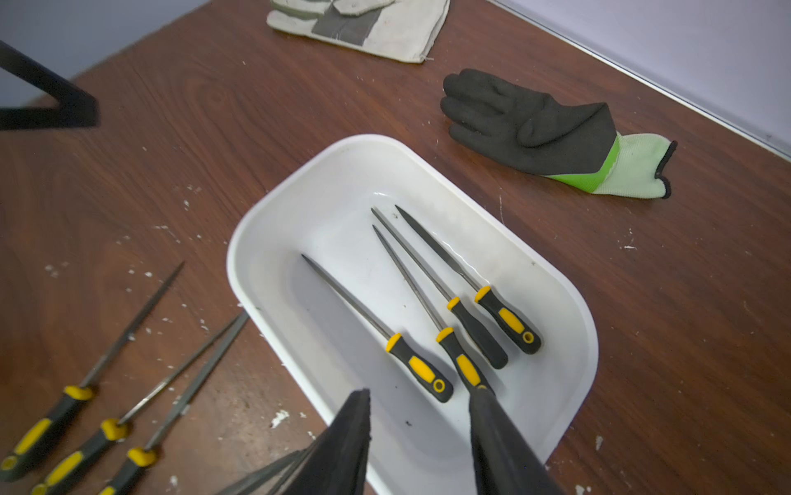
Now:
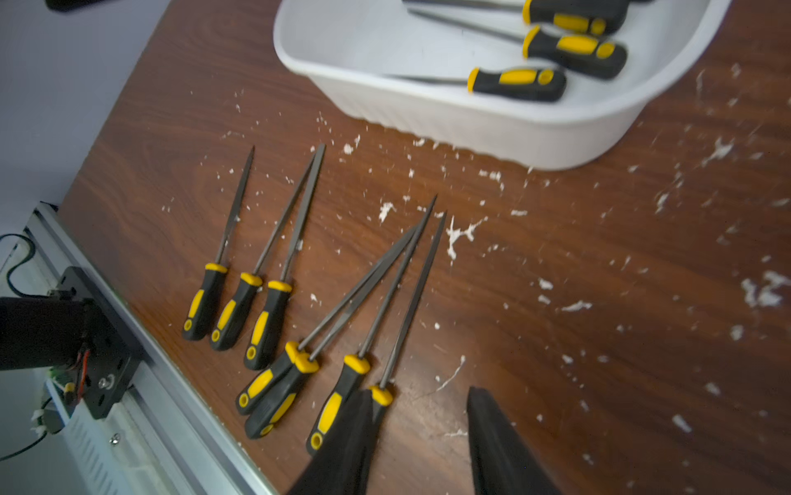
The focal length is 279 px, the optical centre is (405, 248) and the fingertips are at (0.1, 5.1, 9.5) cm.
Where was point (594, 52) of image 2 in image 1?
[475, 385]
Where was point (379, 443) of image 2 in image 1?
out of view
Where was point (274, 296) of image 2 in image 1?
[129, 471]
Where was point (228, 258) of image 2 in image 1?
[99, 381]
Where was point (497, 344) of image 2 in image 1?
out of view
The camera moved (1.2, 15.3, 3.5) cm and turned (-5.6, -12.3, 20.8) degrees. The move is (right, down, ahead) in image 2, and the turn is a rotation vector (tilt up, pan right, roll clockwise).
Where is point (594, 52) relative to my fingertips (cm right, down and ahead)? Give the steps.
In image 1: (475, 385)
Lens distortion: small, but non-square pixels can throw off triangulation
Depth by eye ≈ 16.5 cm
Right of the camera ≈ 11.2 cm
Down from the camera ≈ -10.9 cm
Offset = (right, down, depth) − fingertips = (11.2, -10.9, 16.5) − (0.1, 5.1, 9.5) = (11.1, -16.0, 7.0) cm
Between the fingers? no
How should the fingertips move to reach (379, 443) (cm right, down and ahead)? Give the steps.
In image 1: out of view, so can't triangulate
Depth by eye ≈ 17.6 cm
Right of the camera ≈ -1.7 cm
Down from the camera ≈ 11.5 cm
Offset = (right, down, depth) − fingertips = (-1.7, 11.5, 17.6) − (0.1, 5.1, 9.5) = (-1.8, 6.4, 8.1) cm
Between the fingers? no
